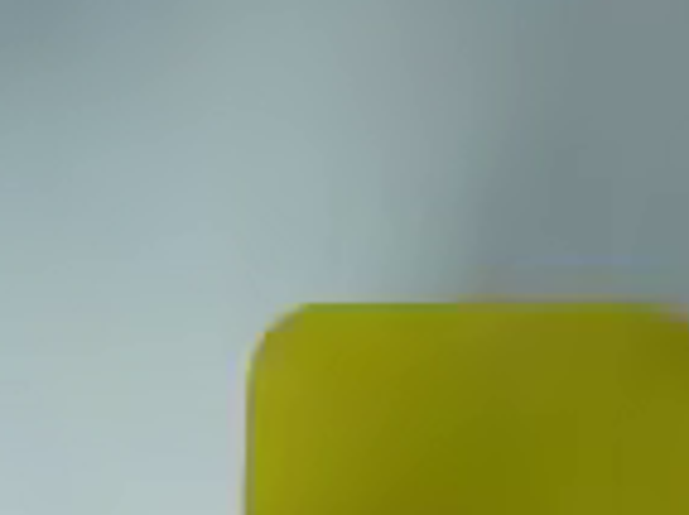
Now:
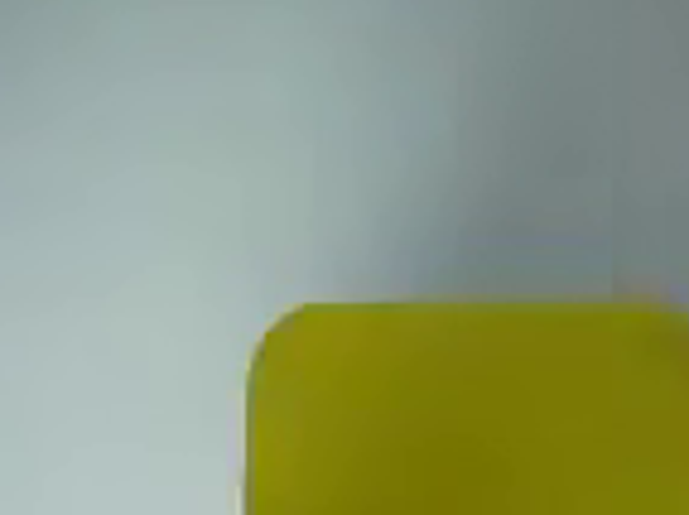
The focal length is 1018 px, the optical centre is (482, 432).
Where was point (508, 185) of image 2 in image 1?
hidden
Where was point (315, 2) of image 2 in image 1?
[324, 278]
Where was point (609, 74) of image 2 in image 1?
hidden
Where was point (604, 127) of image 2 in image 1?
hidden
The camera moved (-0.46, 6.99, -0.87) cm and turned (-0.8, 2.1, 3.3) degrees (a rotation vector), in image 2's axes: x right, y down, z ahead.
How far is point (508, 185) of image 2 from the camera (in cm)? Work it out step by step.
Match in image 1: hidden, so can't triangulate
Depth ≈ 23.0 cm
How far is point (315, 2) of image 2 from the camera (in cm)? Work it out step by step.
Match in image 1: (324, 278)
Lens distortion: too large to triangulate
Depth ≈ 23.0 cm
